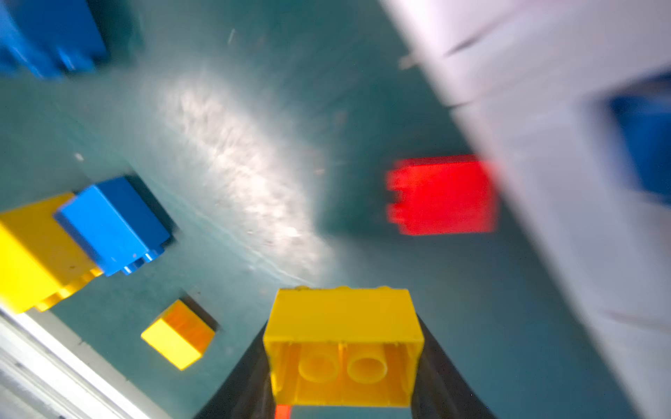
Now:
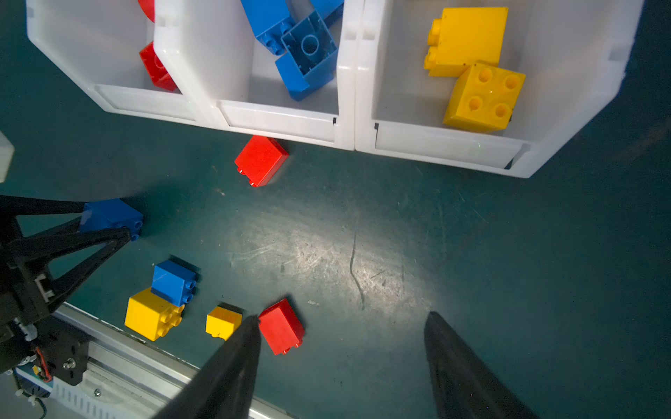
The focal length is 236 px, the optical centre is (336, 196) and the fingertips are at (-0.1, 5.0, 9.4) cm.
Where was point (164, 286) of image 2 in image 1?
[86, 221]
